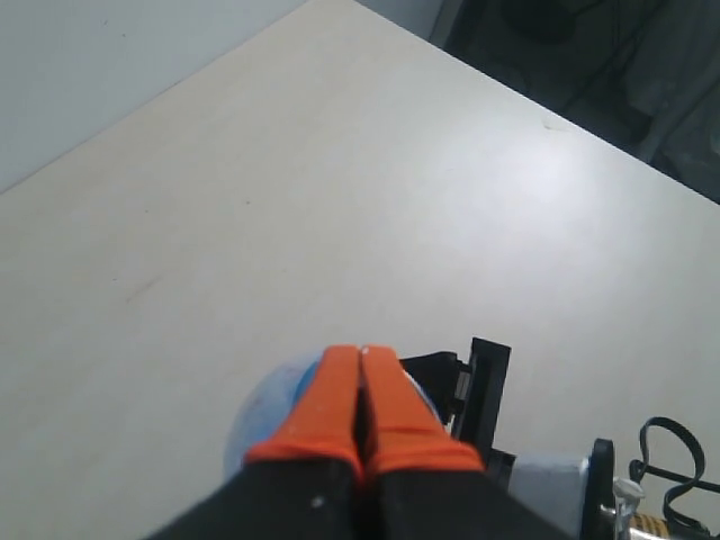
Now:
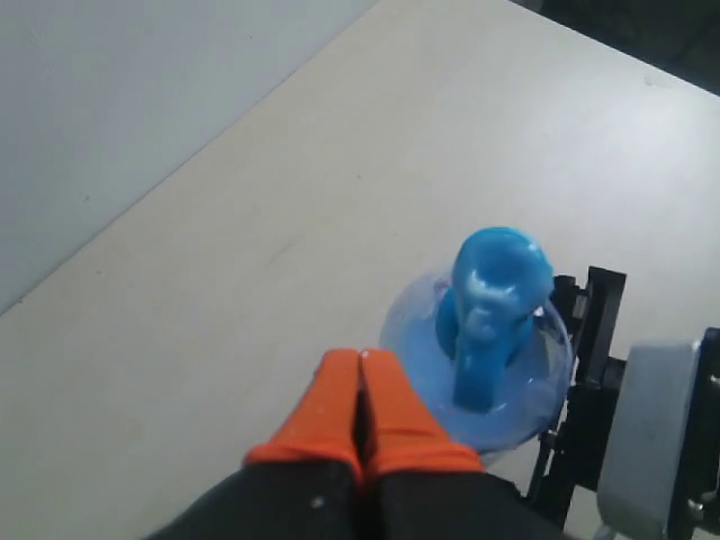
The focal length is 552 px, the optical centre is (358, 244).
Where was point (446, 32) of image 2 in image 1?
[346, 52]
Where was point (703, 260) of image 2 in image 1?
[601, 313]
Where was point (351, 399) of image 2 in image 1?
on the gripper
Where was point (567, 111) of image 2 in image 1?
[469, 148]
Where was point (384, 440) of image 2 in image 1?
on the gripper
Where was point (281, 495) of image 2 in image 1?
on the gripper
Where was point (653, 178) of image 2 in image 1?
[551, 223]
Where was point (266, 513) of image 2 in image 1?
on the gripper
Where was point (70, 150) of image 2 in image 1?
out of view
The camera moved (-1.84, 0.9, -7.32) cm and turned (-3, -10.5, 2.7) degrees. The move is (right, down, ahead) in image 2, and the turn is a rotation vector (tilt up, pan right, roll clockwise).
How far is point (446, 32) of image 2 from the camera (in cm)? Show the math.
Same point in image 1: (346, 52)
Lens distortion: small
Without the rotation = (346, 52) rotated by (3, 10.5, -2.7) degrees = (439, 15)
Parallax in y = 15 - 32 = -17 px
Pixels from centre = 15 - 244 = -229 px
Depth = (focal length * move down - pixels from centre * move ahead) / parallax = (552 * 0.9 - (-229) * (-7.32)) / (-17) = (496.8 - 1676.28) / (-17) = -1179.48 / (-17) = 69.4 cm
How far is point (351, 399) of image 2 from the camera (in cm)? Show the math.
Same point in image 1: it moves with the camera, so can't triangulate
Depth ≈ 9.3 cm
